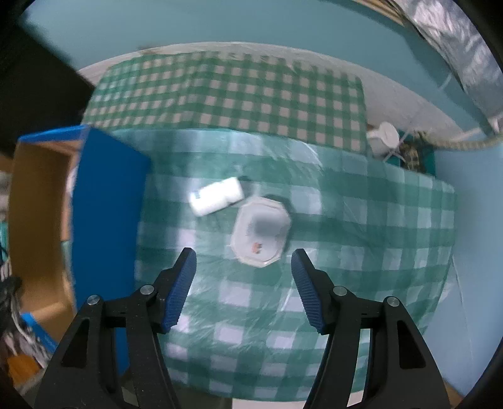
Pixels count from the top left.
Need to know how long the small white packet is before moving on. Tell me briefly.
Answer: Around 2.1 inches long.
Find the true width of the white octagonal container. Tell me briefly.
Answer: About 2.1 inches, judging by the image.
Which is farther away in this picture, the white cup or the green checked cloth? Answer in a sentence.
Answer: The white cup, it's more distant.
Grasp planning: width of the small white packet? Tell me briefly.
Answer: Close to 1.1 inches.
